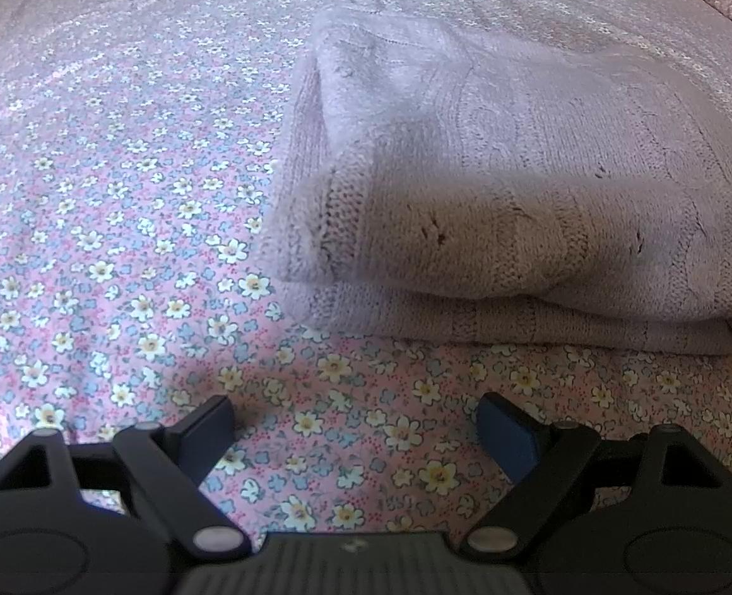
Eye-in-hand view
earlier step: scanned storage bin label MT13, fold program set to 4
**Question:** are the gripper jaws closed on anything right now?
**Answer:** no, they're open and empty

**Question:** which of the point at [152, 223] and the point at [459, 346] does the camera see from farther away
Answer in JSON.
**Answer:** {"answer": "point at [152, 223]"}

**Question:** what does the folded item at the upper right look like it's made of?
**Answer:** cable-knit yarn

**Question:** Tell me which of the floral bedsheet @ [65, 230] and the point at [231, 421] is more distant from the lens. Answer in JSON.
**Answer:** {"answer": "floral bedsheet @ [65, 230]"}

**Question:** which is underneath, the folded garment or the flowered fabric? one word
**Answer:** fabric

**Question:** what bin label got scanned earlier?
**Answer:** The scanned bin label was MT13.

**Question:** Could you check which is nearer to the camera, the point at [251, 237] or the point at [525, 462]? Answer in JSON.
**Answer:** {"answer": "point at [525, 462]"}

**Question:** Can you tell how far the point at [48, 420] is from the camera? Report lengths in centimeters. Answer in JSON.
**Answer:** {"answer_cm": 14}

